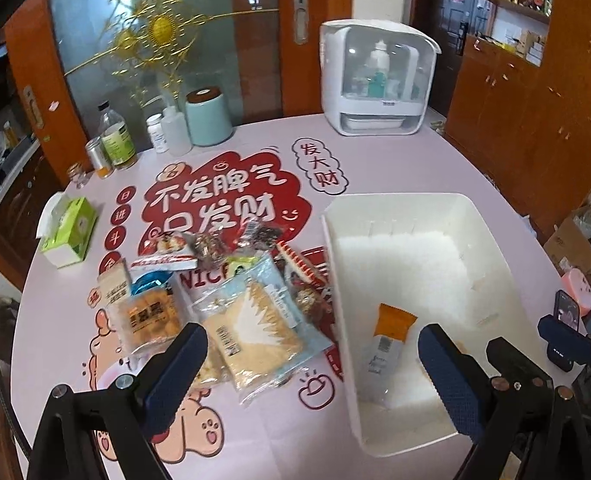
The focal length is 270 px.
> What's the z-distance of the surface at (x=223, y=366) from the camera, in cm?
27.8 centimeters
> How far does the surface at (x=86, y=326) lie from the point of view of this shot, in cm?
32.6 centimeters
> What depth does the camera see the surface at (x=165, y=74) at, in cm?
54.5 centimeters
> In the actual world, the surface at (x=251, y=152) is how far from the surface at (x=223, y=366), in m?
0.472 meters
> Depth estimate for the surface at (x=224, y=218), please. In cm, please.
46.2 centimeters
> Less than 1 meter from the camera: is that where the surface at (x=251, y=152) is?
Yes
